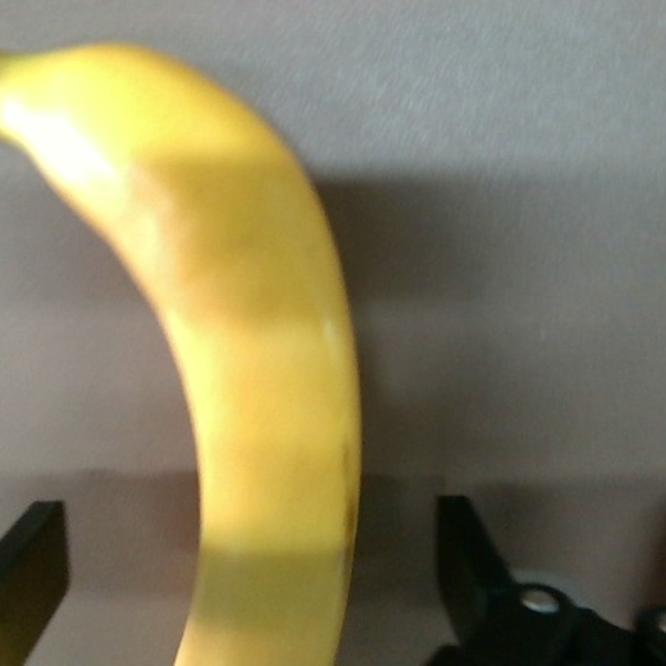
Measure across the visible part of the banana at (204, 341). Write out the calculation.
True size ≈ 12.7 cm
Edge pixels: (67, 49), (340, 628)
Size in pixels = √((340 − 67)² + (628 − 49)²) = 640 px
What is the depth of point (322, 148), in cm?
13.7
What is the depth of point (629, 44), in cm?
12.8
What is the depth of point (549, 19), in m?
0.13
